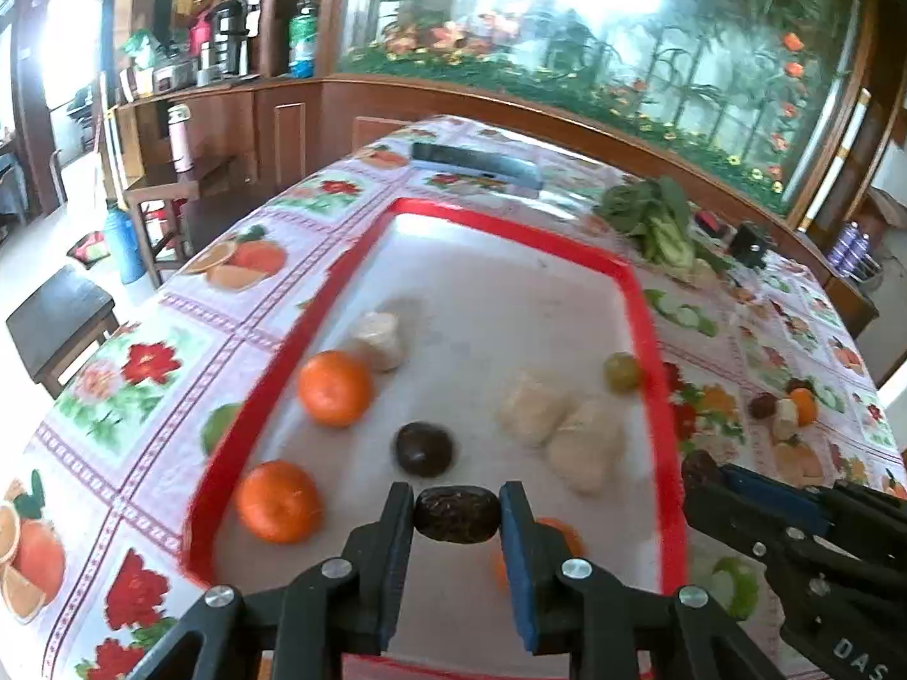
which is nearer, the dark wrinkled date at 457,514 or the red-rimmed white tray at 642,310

The dark wrinkled date

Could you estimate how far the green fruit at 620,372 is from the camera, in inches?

About 8.9 inches

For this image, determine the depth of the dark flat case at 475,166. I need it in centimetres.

About 41.0 centimetres

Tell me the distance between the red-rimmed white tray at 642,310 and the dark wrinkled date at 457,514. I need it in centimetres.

About 21.4 centimetres

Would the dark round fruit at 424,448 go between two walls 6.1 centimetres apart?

Yes

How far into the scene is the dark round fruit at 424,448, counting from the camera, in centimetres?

About 16.4 centimetres

